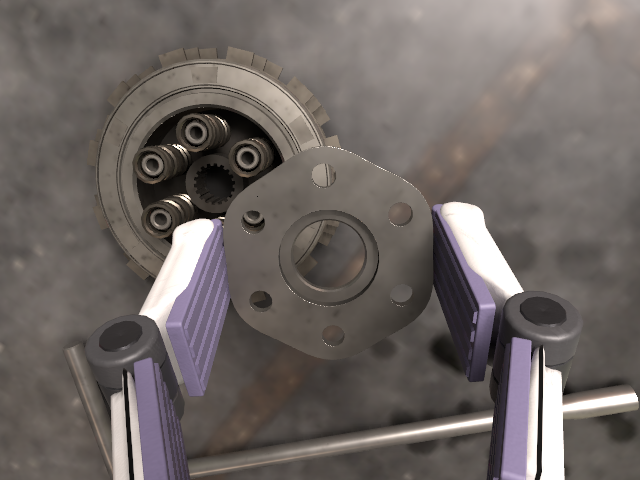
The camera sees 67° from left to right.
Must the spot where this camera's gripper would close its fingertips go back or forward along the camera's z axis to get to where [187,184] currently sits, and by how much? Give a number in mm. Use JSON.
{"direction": "forward", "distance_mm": 89}

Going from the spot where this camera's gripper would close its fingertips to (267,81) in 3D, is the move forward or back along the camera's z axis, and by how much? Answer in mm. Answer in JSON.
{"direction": "forward", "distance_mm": 73}

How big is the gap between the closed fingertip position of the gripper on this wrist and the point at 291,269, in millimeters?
12

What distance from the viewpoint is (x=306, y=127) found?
0.695 ft

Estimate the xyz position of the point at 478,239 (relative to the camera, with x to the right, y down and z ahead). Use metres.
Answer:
(0.039, 0.000, 0.121)

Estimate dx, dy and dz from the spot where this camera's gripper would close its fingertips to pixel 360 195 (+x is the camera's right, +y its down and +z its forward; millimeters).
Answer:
(8, -20, -4)

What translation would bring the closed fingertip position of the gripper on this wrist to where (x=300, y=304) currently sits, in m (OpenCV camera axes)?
(-0.008, 0.011, 0.005)

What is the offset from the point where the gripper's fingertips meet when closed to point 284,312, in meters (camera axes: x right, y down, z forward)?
(-0.013, 0.013, 0.006)

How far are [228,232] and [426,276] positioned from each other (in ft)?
0.187

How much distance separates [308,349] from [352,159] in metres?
0.057

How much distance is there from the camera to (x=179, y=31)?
23.0cm

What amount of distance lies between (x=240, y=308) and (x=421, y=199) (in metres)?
0.060

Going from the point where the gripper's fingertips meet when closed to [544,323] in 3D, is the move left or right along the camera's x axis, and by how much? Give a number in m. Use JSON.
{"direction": "right", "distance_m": 0.041}

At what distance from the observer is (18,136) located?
0.806 feet

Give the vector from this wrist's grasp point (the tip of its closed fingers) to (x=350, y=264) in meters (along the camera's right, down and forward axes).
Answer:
(0.013, 0.005, 0.117)

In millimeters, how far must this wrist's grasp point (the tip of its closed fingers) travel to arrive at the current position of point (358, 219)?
16

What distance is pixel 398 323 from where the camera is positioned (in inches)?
5.57

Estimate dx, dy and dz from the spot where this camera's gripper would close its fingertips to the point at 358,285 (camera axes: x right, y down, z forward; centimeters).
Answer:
(0.9, 0.5, 0.6)

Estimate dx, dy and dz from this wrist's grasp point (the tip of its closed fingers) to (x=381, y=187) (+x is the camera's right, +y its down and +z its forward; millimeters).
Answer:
(14, -22, -5)

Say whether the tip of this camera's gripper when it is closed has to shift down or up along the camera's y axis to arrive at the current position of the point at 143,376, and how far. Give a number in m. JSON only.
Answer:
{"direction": "down", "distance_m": 0.018}
